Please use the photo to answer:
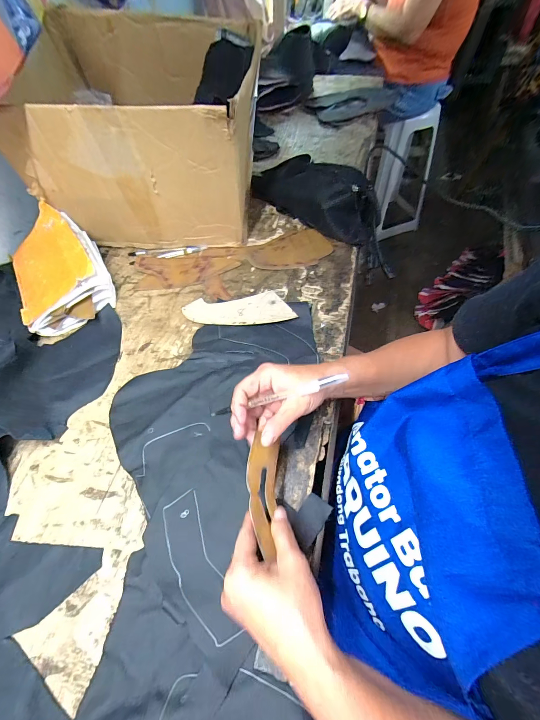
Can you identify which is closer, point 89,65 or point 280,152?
point 89,65

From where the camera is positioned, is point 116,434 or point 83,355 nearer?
point 116,434

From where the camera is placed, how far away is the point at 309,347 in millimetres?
460

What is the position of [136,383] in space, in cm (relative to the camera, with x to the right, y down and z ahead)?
(-19.6, 3.5, 43.7)

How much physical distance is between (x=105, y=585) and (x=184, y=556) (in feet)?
0.282

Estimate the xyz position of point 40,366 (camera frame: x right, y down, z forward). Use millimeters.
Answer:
(-345, 10, 446)

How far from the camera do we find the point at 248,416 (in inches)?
13.64

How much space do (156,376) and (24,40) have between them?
17.51 inches

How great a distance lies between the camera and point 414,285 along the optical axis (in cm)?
167.0

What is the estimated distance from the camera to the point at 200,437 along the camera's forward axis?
386mm

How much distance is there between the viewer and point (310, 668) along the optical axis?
0.635 feet

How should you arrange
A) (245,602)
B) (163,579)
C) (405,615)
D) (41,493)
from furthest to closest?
(41,493) → (163,579) → (405,615) → (245,602)

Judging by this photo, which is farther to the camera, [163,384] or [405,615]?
[163,384]

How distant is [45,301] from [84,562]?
1.262 ft

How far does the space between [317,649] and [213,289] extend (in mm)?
488

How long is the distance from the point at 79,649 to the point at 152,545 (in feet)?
0.333

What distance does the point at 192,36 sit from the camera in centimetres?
55.2

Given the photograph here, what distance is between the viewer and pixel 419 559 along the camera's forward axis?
25.2cm

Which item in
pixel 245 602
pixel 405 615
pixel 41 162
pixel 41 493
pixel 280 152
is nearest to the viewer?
pixel 245 602

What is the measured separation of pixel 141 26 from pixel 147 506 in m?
0.803

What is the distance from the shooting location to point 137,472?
0.361 m

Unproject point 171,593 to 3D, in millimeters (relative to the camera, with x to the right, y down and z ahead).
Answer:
(-98, 232, 291)

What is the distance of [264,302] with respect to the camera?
0.495 meters
